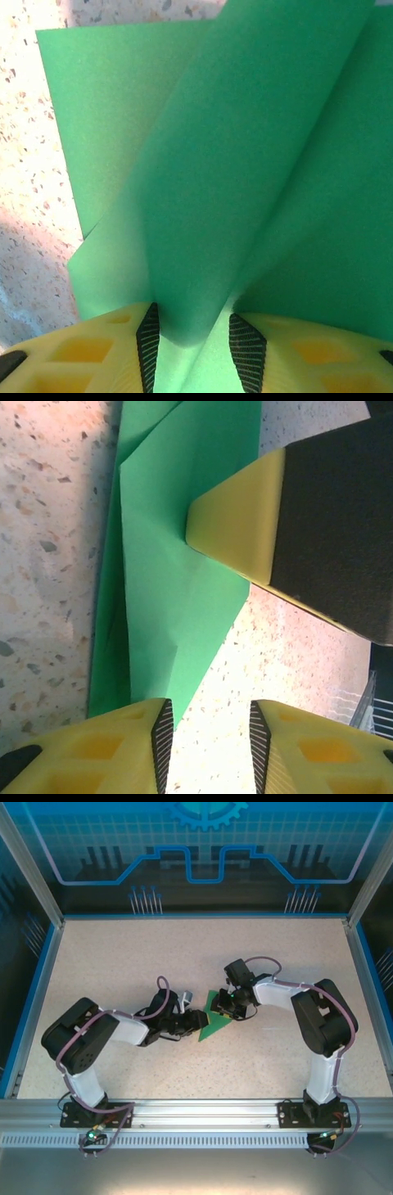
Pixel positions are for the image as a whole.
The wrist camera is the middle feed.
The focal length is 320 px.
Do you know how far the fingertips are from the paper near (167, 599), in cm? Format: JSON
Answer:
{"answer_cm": 4.3}
